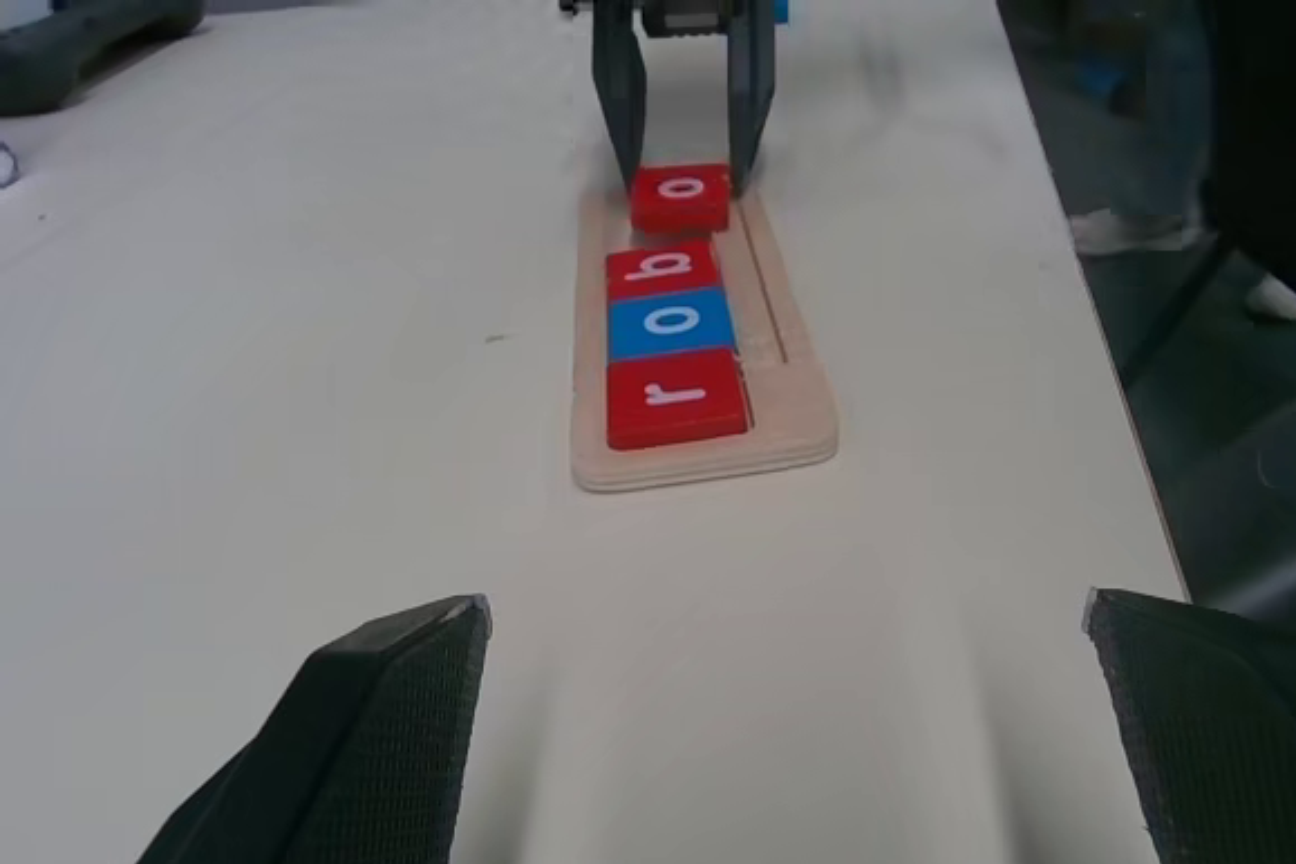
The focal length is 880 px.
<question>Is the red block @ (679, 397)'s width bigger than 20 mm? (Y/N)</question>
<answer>Y</answer>
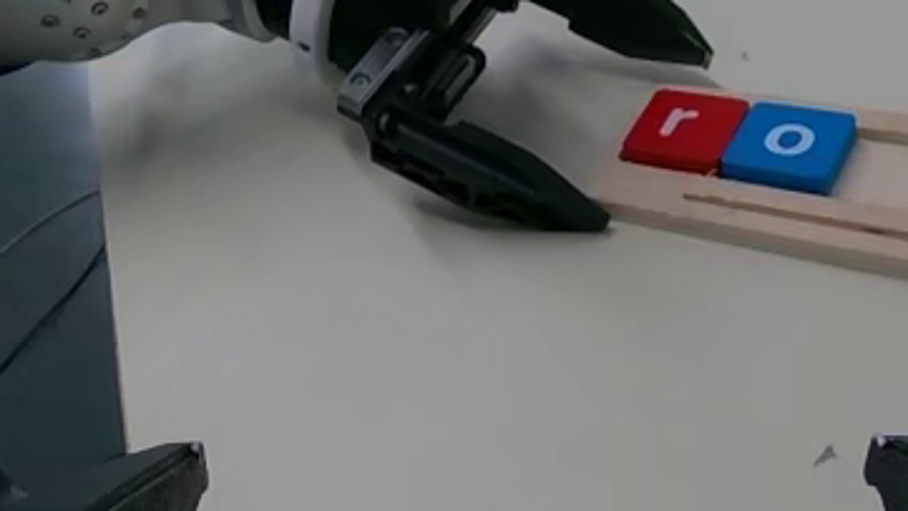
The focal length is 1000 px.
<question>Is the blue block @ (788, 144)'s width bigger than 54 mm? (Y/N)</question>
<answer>N</answer>
